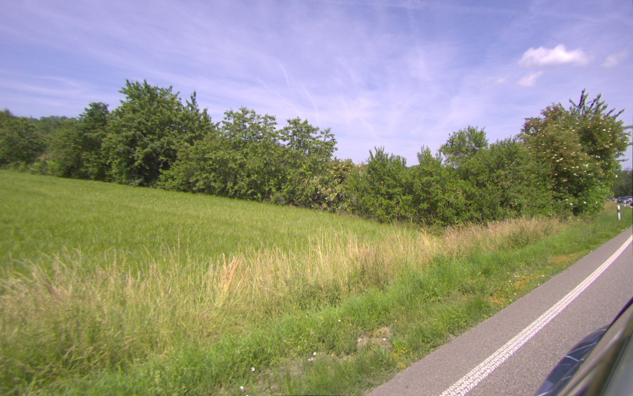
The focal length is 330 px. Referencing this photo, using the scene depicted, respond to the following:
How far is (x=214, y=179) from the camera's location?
24.4 metres

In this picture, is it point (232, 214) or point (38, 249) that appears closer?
point (38, 249)

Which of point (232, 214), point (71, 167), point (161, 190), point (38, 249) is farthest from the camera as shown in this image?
point (71, 167)

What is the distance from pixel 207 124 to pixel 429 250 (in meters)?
26.7

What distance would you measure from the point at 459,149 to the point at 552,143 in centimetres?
545

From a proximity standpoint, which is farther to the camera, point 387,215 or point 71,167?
point 71,167

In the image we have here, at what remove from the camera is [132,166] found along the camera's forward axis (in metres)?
26.9

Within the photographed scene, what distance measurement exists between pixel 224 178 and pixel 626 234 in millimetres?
21612

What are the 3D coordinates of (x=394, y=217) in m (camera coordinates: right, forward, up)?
(5.11, 20.35, -1.38)

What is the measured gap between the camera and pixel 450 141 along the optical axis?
68.5 feet

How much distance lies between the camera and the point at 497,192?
1743 cm

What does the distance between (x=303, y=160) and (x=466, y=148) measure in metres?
10.3

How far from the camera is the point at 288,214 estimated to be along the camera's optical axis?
18.4 metres

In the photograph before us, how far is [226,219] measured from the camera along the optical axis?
1443 centimetres

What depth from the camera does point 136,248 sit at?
28.0 ft

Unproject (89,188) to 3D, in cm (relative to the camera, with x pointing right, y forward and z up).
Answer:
(-1630, 2390, 41)

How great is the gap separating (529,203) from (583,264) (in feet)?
39.6

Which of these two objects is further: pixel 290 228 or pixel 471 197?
pixel 471 197

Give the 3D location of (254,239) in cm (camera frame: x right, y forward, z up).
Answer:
(-198, 1115, -149)

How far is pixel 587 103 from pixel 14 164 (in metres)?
54.6

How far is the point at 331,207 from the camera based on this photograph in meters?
21.2

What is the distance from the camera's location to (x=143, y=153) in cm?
2597

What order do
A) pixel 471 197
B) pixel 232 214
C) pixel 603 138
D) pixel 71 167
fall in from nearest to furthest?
pixel 232 214 → pixel 471 197 → pixel 603 138 → pixel 71 167
